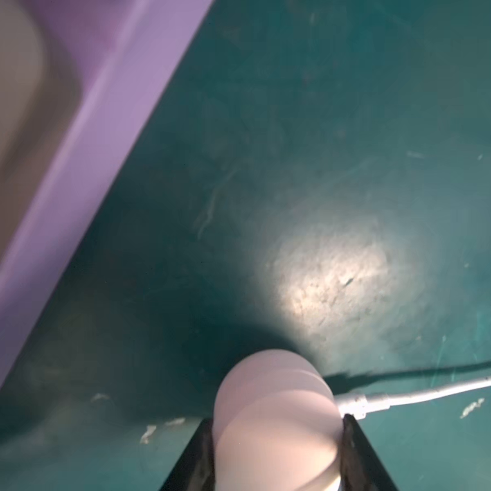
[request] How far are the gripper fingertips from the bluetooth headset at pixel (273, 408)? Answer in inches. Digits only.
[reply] 1.0
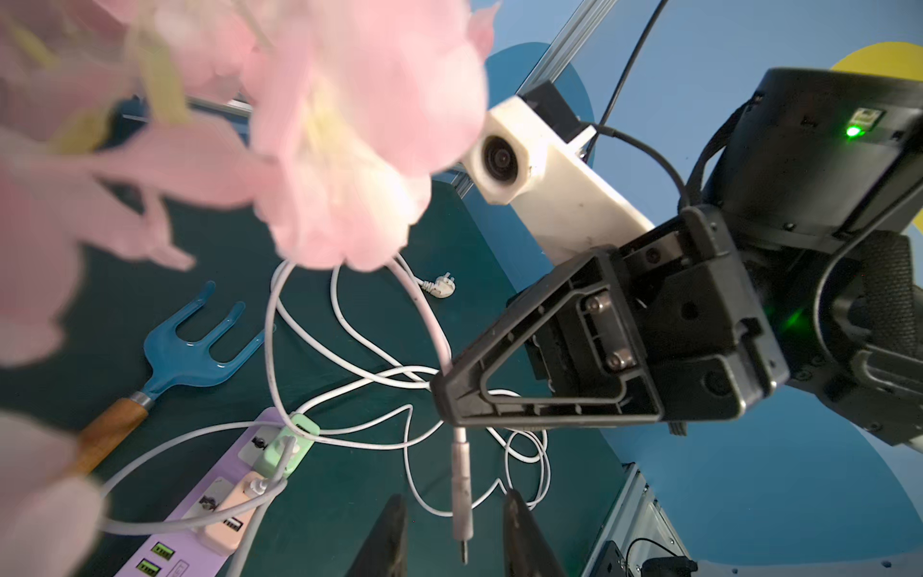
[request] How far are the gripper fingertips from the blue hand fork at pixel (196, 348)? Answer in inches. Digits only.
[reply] 11.9
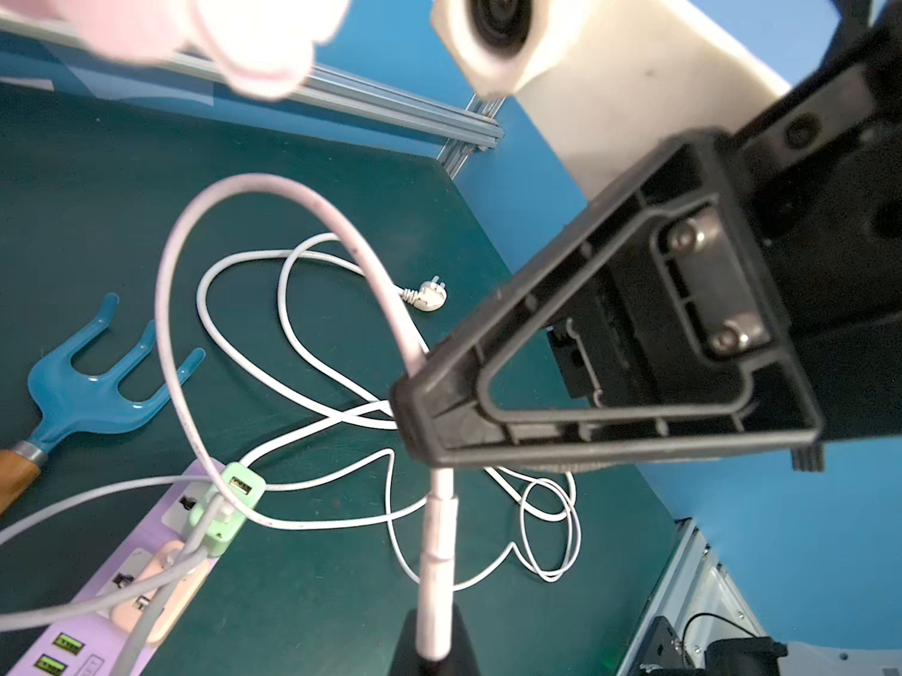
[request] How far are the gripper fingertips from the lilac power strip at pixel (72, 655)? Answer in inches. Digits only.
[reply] 8.4
